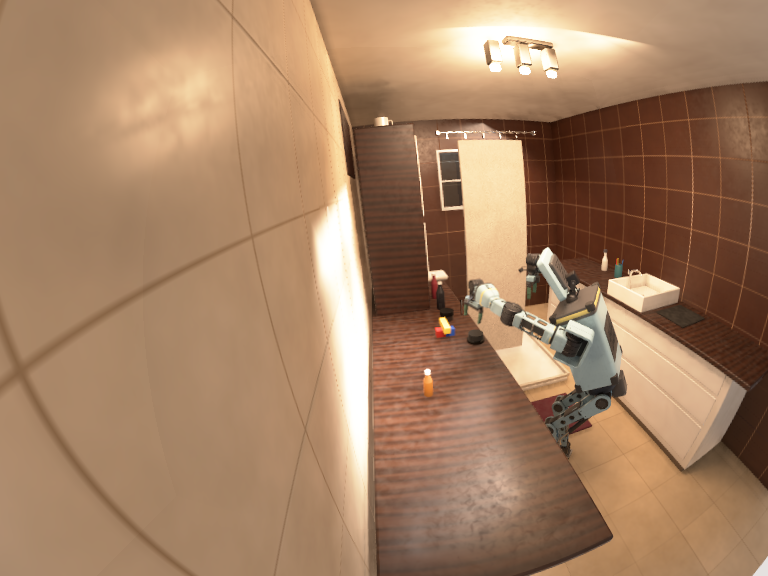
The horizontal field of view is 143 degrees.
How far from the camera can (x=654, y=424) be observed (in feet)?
4.998

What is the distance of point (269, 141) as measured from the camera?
417 millimetres

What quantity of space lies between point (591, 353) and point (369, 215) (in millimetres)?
1628

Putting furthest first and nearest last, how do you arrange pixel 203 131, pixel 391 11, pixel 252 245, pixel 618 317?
pixel 618 317 → pixel 391 11 → pixel 252 245 → pixel 203 131

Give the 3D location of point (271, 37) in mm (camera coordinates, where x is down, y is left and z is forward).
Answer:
(-457, 205, 403)

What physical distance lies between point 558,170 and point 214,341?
14.572 ft

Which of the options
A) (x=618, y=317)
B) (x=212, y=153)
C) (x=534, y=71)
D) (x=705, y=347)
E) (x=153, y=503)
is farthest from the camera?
(x=618, y=317)

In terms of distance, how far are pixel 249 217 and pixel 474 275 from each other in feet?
8.611

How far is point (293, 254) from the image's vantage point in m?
0.516

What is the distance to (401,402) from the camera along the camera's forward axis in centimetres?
136.3

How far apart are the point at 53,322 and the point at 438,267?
3.997 meters

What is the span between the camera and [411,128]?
1914mm

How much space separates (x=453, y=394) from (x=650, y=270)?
8.036 ft

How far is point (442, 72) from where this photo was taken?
5.771ft

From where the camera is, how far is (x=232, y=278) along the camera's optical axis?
28.1cm

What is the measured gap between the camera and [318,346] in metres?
0.618

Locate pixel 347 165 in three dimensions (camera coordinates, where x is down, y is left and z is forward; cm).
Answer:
(-81.3, 24.2, 192.0)

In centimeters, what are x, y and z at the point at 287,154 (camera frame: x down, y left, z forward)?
(-25.0, 18.0, 51.8)

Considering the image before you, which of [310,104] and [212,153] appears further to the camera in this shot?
[310,104]

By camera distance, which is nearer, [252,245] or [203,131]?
[203,131]

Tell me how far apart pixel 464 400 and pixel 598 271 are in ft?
7.965

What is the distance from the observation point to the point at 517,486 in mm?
820

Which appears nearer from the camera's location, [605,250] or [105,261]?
[105,261]
